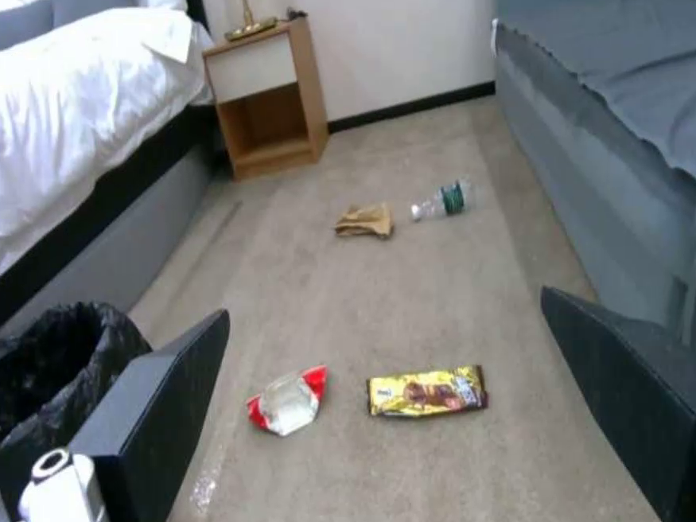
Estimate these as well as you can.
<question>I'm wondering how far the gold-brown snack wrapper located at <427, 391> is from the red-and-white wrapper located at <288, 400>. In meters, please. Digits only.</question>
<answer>0.250</answer>
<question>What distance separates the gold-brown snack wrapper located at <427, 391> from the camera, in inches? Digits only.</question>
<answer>26.8</answer>
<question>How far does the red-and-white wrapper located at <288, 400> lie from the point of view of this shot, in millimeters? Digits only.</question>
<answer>715</answer>
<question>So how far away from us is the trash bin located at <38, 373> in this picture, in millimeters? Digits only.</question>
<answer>625</answer>
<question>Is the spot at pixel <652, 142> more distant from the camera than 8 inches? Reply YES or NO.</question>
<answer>YES.</answer>
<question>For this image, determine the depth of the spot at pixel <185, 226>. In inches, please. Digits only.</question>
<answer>60.9</answer>
